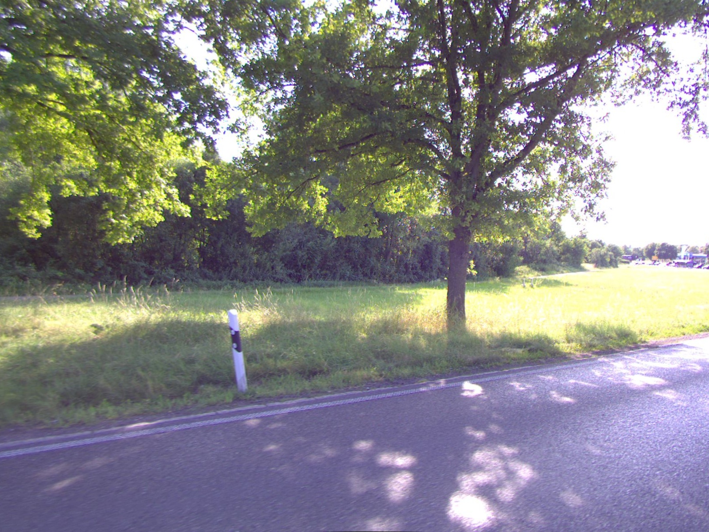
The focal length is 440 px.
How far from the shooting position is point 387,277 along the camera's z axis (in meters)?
39.7

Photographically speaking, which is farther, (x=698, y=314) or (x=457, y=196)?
(x=698, y=314)

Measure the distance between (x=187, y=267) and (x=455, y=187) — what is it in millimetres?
23763

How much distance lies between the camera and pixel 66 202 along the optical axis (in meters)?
21.8

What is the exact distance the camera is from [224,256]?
97.7 feet

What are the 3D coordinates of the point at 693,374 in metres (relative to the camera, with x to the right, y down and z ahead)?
(5.04, 1.55, 6.25)

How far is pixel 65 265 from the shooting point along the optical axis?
23067mm

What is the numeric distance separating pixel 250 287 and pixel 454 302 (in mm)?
14298

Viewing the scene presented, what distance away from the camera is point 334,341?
25.8ft

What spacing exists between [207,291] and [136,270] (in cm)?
521

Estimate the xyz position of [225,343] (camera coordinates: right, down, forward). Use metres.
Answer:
(-2.14, 1.24, 7.36)

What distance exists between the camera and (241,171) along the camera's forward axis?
462 inches

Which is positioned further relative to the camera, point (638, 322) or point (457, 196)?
point (638, 322)

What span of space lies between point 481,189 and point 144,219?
958 centimetres

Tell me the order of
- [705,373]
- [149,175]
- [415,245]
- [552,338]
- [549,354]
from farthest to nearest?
[415,245]
[149,175]
[552,338]
[549,354]
[705,373]

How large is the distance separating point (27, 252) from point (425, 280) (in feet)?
87.1

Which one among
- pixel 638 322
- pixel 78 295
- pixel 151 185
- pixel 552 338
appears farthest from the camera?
pixel 78 295

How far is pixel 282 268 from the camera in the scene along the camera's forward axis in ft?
99.7

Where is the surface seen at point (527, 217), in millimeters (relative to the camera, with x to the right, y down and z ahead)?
(4604, -1231, 11389)

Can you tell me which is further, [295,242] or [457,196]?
[295,242]

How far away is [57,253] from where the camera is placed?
24.7m

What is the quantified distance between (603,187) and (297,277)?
912 inches

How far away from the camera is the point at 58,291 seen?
59.8 feet
